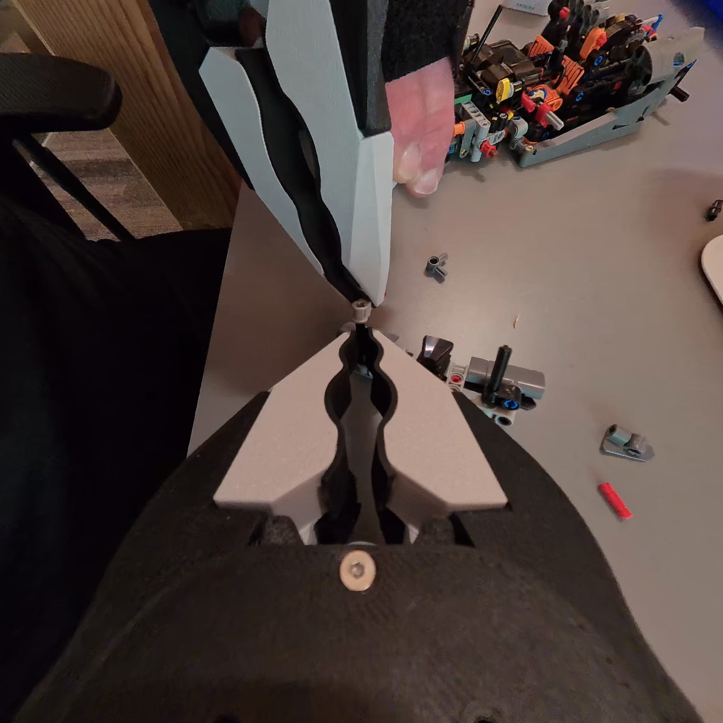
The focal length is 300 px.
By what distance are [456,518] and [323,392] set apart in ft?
0.162

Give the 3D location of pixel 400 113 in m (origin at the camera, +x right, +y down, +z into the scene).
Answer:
(0.013, -0.083, 0.102)

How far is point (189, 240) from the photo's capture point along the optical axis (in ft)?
1.038

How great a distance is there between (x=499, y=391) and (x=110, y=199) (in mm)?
1851

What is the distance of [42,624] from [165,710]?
139 mm

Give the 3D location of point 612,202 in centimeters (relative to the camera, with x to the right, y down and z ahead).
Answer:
(17.6, -11.1, 21.2)

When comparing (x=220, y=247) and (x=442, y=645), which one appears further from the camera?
(x=220, y=247)

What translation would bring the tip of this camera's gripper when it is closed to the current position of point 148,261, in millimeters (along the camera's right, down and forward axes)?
(-194, -76, 124)

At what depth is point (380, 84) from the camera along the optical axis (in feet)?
0.282

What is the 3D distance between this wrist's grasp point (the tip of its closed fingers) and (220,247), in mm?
242

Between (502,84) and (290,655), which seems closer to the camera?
(290,655)

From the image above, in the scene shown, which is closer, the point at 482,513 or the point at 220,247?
the point at 482,513

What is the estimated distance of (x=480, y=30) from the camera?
0.307 metres

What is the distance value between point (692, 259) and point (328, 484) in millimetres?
265

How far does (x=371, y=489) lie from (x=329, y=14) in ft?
0.536

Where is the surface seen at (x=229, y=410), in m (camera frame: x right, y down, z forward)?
(-0.073, 0.027, 0.169)

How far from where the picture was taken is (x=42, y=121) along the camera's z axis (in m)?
0.266

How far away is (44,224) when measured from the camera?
0.172 m

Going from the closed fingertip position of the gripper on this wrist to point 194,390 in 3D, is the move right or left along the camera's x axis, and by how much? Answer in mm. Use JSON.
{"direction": "left", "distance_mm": 101}

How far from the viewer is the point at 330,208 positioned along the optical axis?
0.109m

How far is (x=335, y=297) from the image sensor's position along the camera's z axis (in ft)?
0.637

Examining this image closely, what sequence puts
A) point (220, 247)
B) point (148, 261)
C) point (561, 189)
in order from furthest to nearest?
1. point (220, 247)
2. point (148, 261)
3. point (561, 189)

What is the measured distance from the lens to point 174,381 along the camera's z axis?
183mm

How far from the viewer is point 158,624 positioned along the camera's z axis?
0.142 ft

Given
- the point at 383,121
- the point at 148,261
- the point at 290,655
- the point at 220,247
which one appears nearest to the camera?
the point at 290,655

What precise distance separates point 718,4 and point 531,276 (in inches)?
14.60

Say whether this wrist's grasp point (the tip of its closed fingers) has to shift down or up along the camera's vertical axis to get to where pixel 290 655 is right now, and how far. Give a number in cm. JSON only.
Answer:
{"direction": "down", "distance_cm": 5.5}
